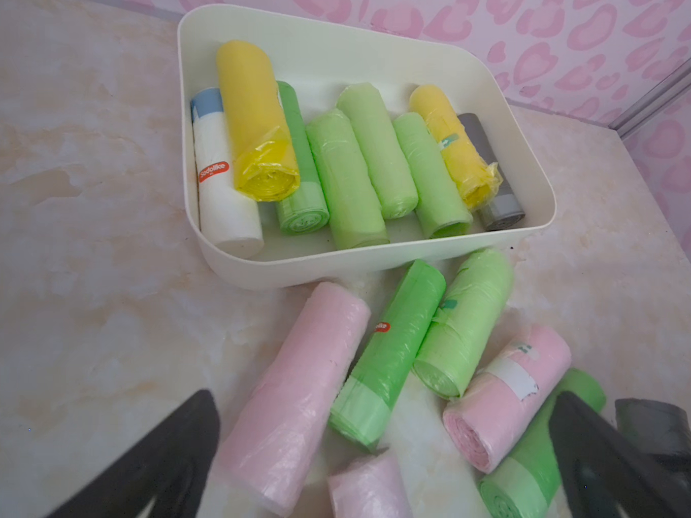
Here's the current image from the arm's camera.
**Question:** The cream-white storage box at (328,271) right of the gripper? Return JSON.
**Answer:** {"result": false}

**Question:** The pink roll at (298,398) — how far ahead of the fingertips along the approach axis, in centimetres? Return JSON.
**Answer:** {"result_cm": 8.7}

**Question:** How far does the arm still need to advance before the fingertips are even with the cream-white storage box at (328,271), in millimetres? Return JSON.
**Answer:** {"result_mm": 166}

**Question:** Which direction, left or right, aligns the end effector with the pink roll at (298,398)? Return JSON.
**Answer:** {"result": "left"}

